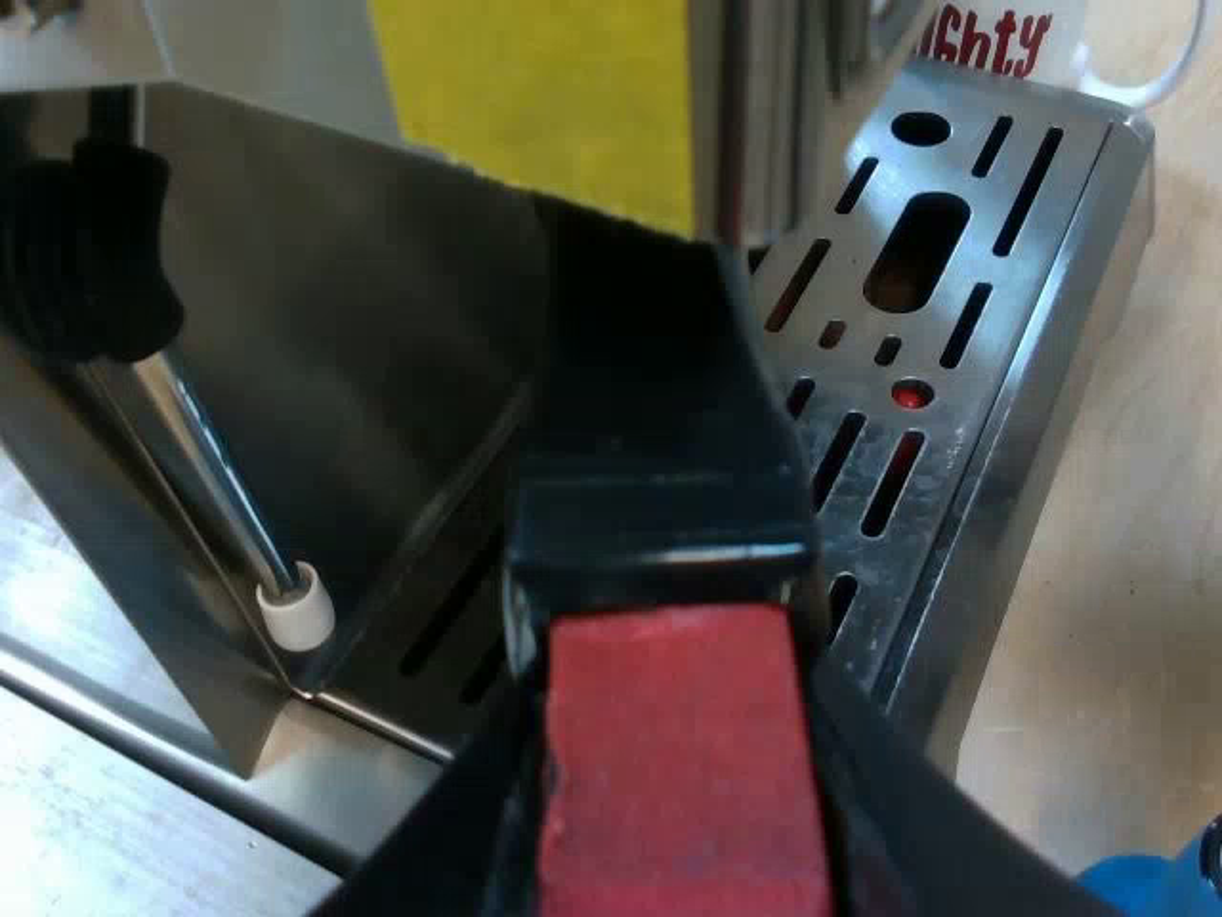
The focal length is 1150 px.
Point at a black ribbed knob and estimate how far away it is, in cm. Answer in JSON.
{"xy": [86, 249], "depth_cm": 15.0}
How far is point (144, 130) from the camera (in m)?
0.160
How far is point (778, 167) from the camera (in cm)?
7.9
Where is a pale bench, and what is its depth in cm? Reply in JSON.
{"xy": [1108, 612], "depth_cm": 32.0}
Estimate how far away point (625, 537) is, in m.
0.090
